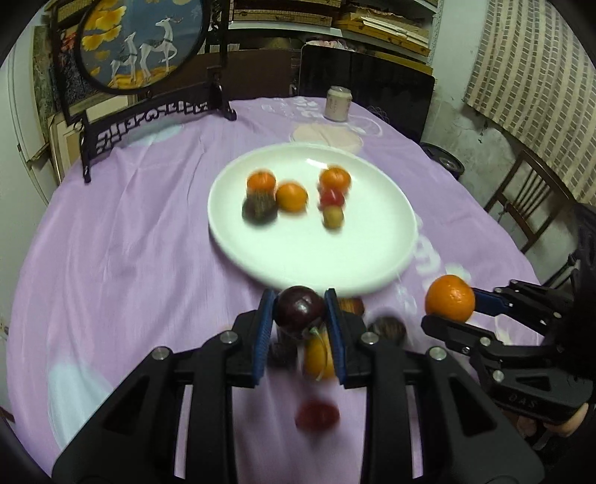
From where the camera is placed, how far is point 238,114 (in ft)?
1.677

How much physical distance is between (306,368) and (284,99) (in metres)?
0.717

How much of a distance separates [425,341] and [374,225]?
0.516 ft

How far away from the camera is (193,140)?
1.330ft

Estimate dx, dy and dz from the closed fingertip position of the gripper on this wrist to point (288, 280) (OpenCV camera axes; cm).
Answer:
(-0.7, 0.2, 5.9)

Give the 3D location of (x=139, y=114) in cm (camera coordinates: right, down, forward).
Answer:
(-35.3, -27.3, 36.6)

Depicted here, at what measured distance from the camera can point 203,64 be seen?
32.75 inches

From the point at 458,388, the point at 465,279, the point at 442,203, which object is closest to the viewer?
the point at 458,388

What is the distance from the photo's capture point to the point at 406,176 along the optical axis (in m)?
0.386

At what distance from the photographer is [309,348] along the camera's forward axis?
0.530ft

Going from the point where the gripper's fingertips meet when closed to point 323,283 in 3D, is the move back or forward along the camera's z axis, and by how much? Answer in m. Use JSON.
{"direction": "forward", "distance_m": 0.091}

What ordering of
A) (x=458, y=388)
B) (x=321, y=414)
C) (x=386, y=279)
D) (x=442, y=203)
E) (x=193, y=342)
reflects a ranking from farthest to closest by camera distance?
(x=442, y=203)
(x=386, y=279)
(x=193, y=342)
(x=321, y=414)
(x=458, y=388)

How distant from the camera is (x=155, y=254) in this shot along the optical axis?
0.220 meters

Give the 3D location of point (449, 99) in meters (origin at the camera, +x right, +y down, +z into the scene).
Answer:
(1.078, -0.974, 1.141)

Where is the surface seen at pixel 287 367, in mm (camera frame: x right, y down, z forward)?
(-8, 109, 168)

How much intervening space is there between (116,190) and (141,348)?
274mm

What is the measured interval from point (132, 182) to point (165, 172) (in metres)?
0.063

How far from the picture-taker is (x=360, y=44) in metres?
1.015

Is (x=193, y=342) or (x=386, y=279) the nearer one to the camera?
(x=193, y=342)

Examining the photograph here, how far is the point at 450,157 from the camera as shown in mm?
1257

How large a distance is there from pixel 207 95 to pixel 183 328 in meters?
0.544

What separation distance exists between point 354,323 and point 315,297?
27mm

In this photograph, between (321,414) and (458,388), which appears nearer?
(458,388)

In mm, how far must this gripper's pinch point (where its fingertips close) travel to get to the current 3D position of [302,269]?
100

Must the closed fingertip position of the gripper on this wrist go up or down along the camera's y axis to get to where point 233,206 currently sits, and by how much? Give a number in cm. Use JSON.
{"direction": "up", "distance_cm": 7.1}

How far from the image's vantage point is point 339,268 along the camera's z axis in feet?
0.778

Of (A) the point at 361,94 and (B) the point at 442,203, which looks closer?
(B) the point at 442,203
